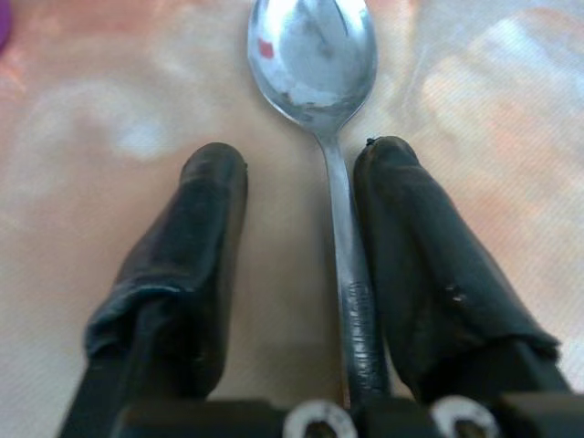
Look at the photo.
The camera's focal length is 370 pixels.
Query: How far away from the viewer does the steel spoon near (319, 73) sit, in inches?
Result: 4.3 in.
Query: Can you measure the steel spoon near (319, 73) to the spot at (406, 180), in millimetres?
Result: 53 mm.
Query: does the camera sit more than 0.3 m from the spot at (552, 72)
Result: No.
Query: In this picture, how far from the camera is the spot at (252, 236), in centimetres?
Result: 9.7 cm.
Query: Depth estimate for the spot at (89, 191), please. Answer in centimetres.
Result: 10.4 cm.
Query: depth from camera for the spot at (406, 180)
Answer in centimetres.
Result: 7.4 cm.
